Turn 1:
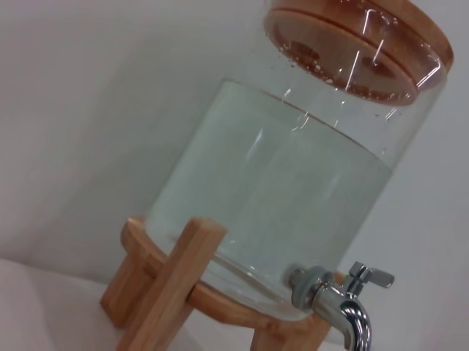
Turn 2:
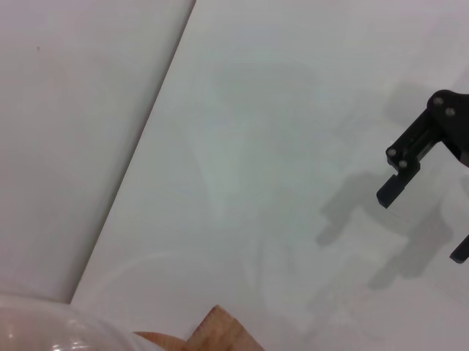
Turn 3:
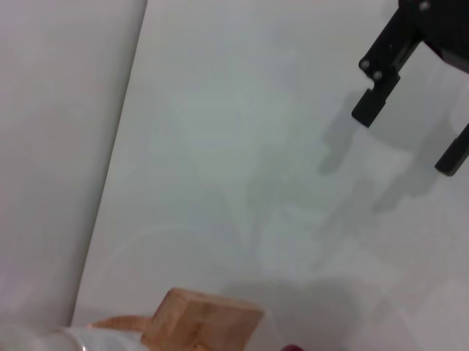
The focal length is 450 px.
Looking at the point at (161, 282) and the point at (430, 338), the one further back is the point at (161, 282).
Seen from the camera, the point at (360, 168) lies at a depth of 342 mm.
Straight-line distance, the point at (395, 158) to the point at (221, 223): 145 mm.
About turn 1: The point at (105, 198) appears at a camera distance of 436 mm.
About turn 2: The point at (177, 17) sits 507 mm from the camera.
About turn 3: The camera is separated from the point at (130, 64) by 461 mm.
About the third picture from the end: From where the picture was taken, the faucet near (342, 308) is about 276 mm away.
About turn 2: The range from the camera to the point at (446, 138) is 269 mm.
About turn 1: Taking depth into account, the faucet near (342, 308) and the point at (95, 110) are 271 mm apart.
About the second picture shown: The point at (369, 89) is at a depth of 438 mm.
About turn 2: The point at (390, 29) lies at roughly 465 mm from the camera.
